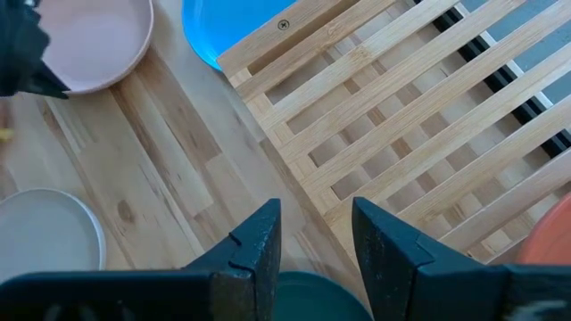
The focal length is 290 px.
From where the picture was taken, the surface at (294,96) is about 8.0 inches away.
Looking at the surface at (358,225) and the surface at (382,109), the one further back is the surface at (382,109).
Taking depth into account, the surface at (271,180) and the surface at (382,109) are 6.6 inches apart.
